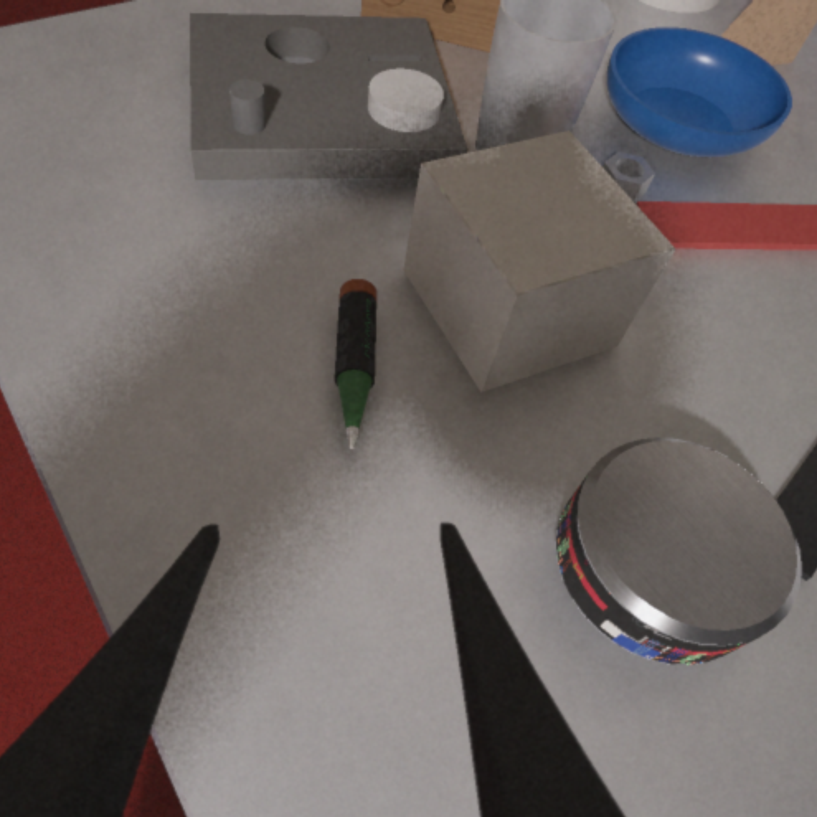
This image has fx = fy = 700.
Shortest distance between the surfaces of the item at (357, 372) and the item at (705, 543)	0.091 m
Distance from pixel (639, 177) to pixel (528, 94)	0.083 m
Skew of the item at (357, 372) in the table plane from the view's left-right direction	90 degrees
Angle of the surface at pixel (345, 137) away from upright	90 degrees
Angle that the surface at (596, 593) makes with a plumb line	0 degrees
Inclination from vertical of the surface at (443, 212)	1 degree
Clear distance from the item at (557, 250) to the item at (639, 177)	0.062 m
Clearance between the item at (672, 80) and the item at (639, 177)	0.019 m
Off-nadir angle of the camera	36 degrees
